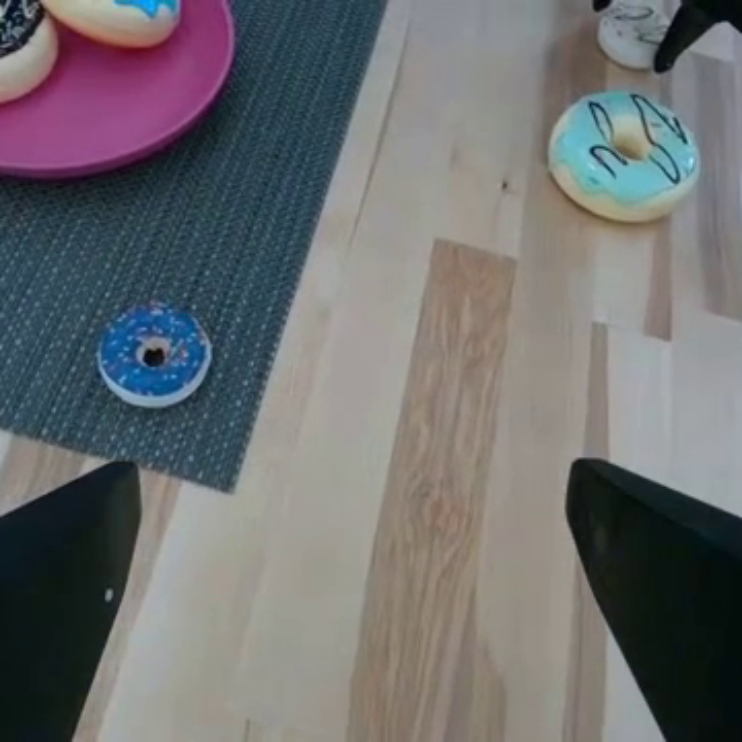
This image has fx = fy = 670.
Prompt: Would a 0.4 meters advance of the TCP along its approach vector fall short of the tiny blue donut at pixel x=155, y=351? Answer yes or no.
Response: No

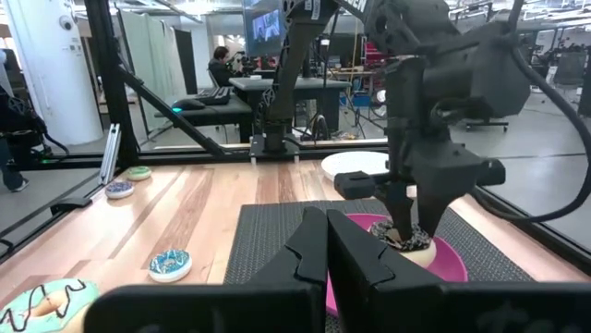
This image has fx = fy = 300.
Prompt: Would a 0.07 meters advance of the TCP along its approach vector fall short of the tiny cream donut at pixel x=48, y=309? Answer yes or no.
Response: Yes

